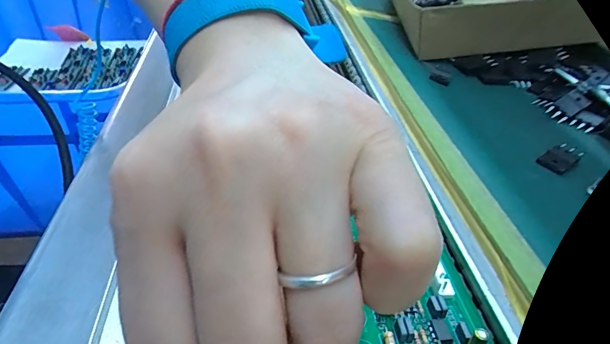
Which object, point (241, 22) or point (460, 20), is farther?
point (460, 20)

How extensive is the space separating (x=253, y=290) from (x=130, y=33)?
99.2 cm

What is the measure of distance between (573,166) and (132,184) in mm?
245

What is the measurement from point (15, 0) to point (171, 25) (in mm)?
950

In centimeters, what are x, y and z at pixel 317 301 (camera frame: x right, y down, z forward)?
(0.3, 2.6, 8.0)

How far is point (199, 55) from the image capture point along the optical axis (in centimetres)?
13.6

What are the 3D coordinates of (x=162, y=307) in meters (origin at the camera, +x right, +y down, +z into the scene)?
(-0.030, 0.028, 0.083)

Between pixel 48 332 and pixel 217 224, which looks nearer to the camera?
pixel 217 224

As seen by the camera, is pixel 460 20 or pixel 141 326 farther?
pixel 460 20

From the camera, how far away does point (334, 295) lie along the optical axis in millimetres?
80

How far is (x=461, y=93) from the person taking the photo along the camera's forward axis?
30.7 cm

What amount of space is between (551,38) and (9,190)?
0.546 meters

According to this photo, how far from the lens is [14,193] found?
43.5 cm

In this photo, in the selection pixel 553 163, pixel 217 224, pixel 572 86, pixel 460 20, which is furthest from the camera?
pixel 460 20

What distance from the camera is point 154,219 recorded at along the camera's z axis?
0.083m

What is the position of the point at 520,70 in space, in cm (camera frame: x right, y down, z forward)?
(18.1, -8.5, 33.4)

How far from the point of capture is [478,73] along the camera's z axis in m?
0.336

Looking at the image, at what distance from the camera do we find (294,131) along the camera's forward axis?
8.6cm

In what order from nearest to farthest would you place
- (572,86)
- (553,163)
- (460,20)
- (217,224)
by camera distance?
(217,224) → (553,163) → (572,86) → (460,20)

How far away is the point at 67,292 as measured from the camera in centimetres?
14.6

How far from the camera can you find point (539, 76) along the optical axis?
328 millimetres

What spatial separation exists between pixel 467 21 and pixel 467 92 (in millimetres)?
66
